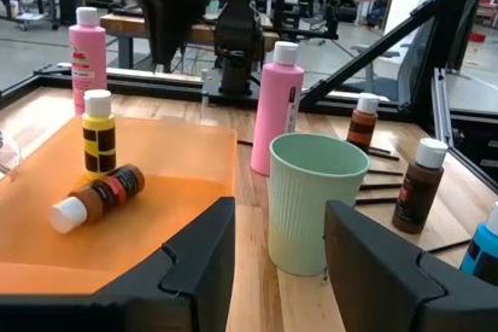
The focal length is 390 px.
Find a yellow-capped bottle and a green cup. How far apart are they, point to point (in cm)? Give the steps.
Yellow-capped bottle: pixel (97, 116), depth ≈ 43.9 cm
Green cup: pixel (335, 159), depth ≈ 38.4 cm
Offset across the image ≈ 26.0 cm
Depth offset = 43.9 − 38.4 = 5.5 cm
Total distance = √(offset across the image² + depth offset²) = √(26.0² + 5.5²) = 26.6 cm
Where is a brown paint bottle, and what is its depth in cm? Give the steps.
Position in the image: (89, 202)
Opposite edges: (50, 224), (142, 175)
Size in pixels = √((142 − 50)² + (224 − 175)²) = 104 px
Physical size ≈ 11.1 cm
Depth = focal length × physical size / size in pixels = 390 × 11.1 / 104 = 41.6 cm
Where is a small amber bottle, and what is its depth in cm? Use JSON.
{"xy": [365, 114], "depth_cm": 54.9}
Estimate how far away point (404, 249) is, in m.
0.07
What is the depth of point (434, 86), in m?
0.81
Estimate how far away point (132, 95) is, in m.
0.86
